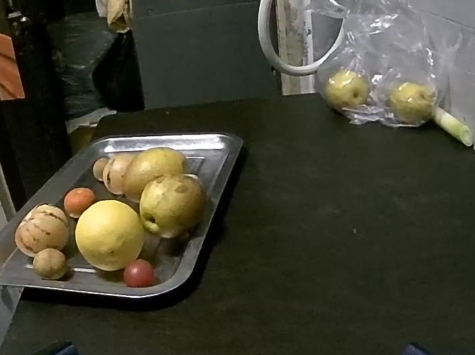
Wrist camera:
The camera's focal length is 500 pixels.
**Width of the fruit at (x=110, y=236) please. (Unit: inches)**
2.2

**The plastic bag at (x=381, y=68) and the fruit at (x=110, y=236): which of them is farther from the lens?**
plastic bag

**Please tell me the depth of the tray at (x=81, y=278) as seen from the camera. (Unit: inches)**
15.6

